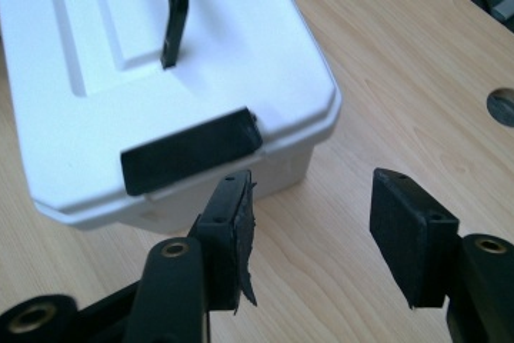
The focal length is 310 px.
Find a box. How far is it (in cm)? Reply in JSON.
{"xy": [103, 103], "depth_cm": 17.7}
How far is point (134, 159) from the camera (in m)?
0.155
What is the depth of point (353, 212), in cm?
29.5
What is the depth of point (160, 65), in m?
0.189
